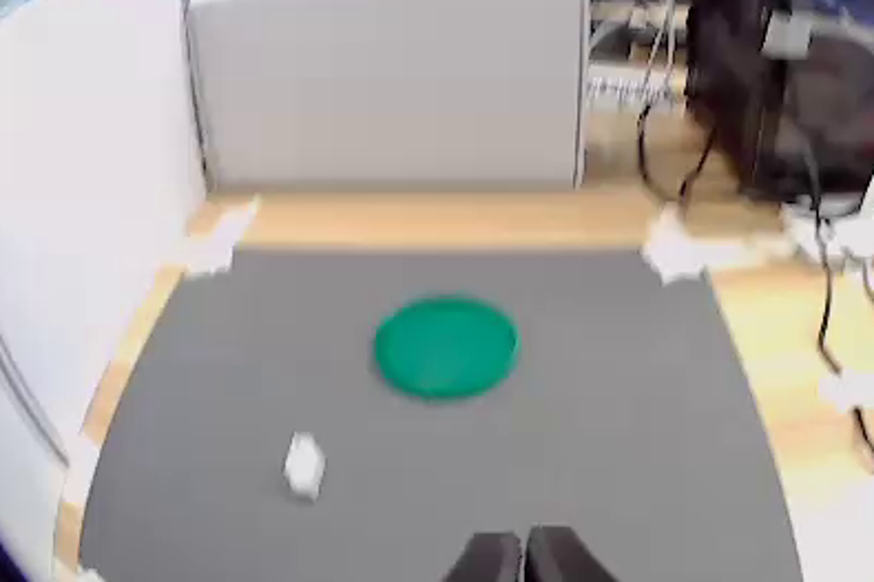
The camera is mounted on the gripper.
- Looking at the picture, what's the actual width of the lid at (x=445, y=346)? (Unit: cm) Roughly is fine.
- Roughly 9 cm.
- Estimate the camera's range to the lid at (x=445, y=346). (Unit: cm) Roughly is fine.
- Roughly 36 cm.
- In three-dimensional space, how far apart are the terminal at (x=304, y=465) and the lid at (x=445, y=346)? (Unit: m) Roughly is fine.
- Roughly 0.13 m.
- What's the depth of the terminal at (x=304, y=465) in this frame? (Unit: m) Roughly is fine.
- Roughly 0.26 m.
